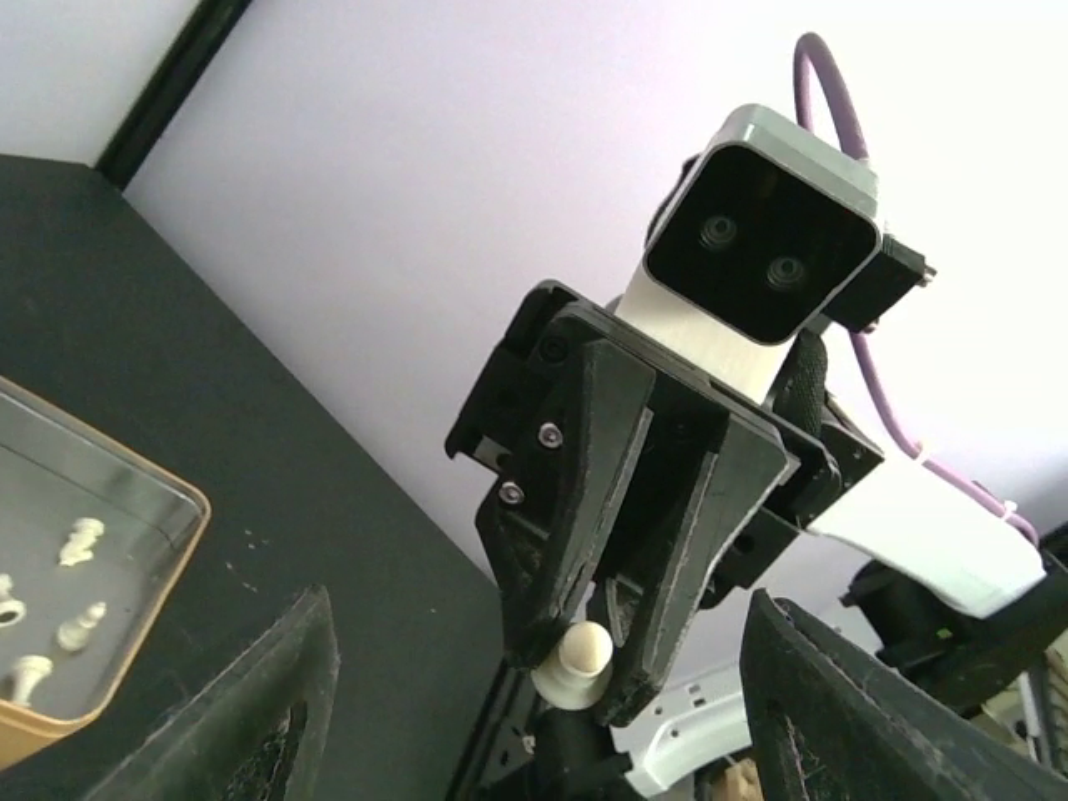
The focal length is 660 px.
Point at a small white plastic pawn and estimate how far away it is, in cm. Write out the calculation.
Position in the image: (87, 533)
Opposite edges: (72, 564), (93, 519)
Span in the image = sqrt((93 - 72)^2 + (564 - 519)^2) = 50 px
True span: about 3.0 cm
Depth = focal length * true span / span in the image = 660 * 3.0 / 50 = 39.6 cm
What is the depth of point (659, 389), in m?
0.171
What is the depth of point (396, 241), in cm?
73.7
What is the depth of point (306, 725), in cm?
8.4
